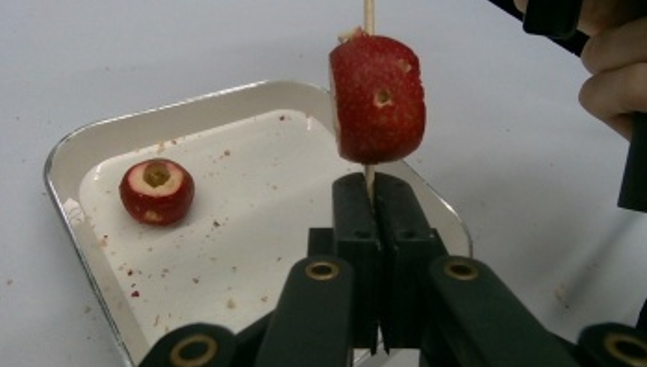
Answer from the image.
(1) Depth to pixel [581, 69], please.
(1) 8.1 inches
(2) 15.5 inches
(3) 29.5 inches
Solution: 2
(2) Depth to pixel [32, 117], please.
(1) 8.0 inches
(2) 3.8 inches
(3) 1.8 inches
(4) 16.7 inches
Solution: 1
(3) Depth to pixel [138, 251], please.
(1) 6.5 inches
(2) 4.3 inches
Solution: 1
